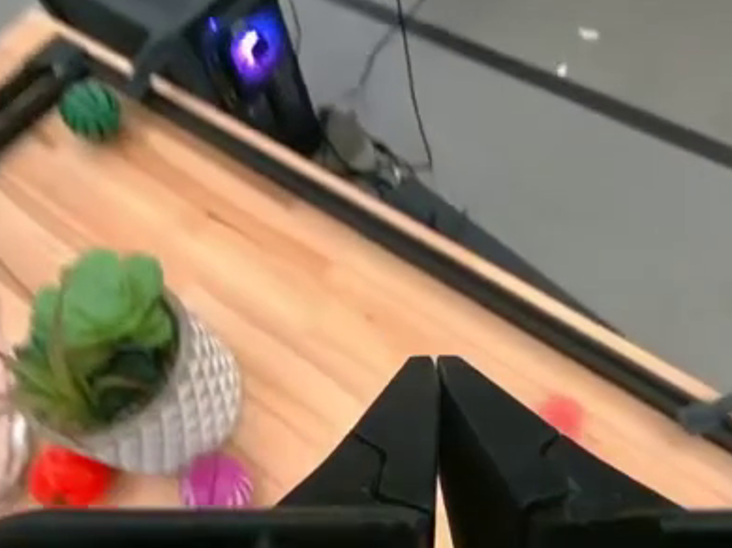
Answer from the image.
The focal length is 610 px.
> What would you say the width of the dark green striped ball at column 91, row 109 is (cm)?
Just about 7.2 cm.
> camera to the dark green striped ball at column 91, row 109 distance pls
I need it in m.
0.688 m from the camera.
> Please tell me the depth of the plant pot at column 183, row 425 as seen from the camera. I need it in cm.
Somewhere near 44.6 cm.
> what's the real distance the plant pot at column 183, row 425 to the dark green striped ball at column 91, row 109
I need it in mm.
It comes to 426 mm.
